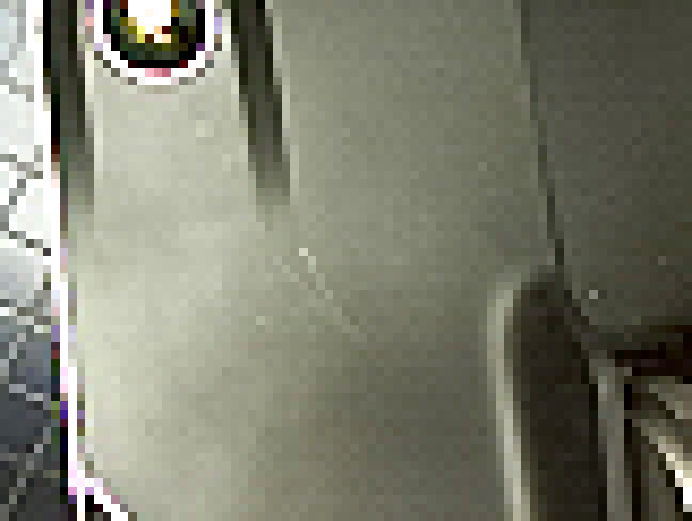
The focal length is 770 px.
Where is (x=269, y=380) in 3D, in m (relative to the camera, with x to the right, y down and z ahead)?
(-0.034, 0.053, 0.343)

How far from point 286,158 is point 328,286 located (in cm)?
6.2

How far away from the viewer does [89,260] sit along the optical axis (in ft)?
1.115

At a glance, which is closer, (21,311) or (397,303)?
(397,303)

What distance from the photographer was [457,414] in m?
0.349

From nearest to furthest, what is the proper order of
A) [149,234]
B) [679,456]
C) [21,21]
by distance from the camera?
1. [679,456]
2. [149,234]
3. [21,21]

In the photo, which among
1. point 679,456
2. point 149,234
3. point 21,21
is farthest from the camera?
point 21,21

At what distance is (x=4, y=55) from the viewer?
615mm

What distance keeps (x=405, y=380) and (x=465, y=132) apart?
0.399 feet

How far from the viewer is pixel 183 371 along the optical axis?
0.339m

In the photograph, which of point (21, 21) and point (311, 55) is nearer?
point (311, 55)

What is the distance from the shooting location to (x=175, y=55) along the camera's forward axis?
343mm

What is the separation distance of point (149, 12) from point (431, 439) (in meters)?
0.223

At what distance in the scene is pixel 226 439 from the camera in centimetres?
33.8

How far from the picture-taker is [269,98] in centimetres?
35.7

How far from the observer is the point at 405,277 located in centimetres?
35.4

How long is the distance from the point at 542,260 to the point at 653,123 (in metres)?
0.118

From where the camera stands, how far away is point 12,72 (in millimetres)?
616

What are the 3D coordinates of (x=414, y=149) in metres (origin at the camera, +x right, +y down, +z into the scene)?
(0.033, -0.053, 0.363)

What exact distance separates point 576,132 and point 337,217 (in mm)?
146

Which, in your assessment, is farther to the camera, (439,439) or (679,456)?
(439,439)

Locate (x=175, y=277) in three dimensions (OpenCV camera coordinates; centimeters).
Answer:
(-7.4, 0.8, 34.4)

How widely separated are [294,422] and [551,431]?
4.54 inches
